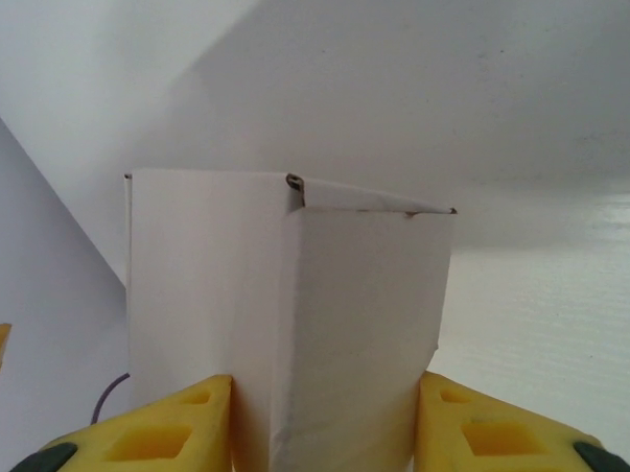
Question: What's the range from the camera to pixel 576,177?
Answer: 9.8 cm

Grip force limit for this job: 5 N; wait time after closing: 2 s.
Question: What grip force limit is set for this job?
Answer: The grip force limit is 5 N.

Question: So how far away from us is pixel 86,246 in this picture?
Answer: 69.7 cm

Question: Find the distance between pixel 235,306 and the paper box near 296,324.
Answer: 2.1 cm

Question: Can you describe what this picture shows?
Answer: A white cardboard box sits between two yellow gripper fingers, with a plain white surface behind it.

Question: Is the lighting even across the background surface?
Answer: No, some parts of the surface are bright and others are in soft grey shadow.

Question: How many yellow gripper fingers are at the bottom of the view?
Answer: There are two yellow gripper fingers.

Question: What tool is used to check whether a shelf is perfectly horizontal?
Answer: A spirit level

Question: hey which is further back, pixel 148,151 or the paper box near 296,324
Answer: pixel 148,151

